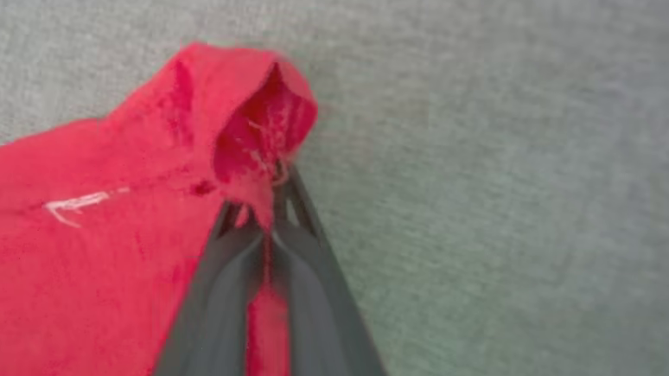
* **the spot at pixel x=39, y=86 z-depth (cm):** 11
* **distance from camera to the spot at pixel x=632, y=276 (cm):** 12
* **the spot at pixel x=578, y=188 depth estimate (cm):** 11
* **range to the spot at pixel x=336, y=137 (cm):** 11
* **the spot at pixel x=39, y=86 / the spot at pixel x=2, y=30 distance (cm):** 2
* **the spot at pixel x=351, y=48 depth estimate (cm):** 11
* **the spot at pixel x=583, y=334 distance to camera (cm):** 12
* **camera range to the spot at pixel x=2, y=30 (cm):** 11
